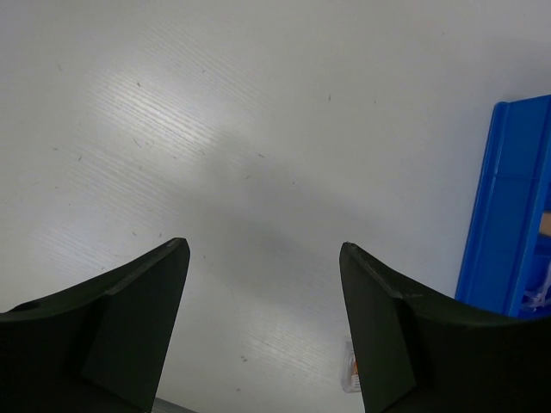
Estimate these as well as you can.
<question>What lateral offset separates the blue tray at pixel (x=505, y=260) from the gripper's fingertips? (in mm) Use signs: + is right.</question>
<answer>258</answer>
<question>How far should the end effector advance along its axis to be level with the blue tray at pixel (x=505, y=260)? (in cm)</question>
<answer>11.1</answer>
